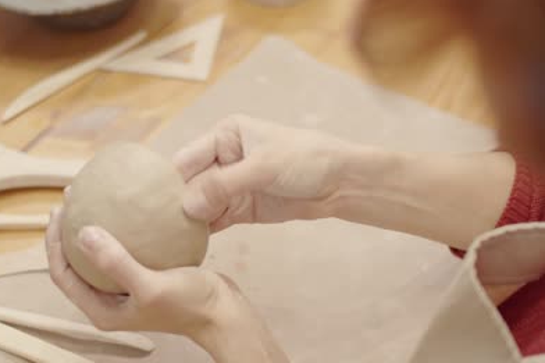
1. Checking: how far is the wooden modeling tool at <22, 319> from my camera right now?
85cm
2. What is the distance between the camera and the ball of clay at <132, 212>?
77cm
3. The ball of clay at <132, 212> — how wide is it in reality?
11cm
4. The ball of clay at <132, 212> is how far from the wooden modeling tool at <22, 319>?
15cm
